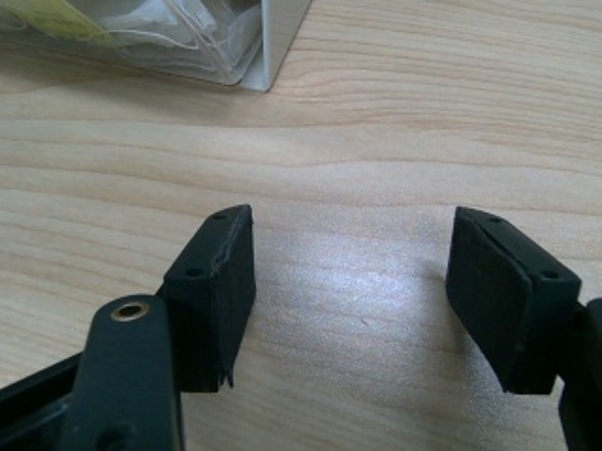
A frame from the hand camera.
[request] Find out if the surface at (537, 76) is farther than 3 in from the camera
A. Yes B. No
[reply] A. Yes
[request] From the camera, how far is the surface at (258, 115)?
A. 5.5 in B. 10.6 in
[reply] A. 5.5 in
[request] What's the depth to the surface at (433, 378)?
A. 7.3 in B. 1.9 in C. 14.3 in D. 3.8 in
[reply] D. 3.8 in
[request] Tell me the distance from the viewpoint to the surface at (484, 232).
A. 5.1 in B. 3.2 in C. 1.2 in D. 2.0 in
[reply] B. 3.2 in
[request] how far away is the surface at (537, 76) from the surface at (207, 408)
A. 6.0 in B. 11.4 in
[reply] A. 6.0 in
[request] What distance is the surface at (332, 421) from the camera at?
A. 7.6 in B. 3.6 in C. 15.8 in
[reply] B. 3.6 in
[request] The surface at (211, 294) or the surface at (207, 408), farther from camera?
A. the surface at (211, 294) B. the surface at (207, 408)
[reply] B. the surface at (207, 408)
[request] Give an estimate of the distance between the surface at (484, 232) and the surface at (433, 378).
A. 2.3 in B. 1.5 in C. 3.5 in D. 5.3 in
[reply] B. 1.5 in
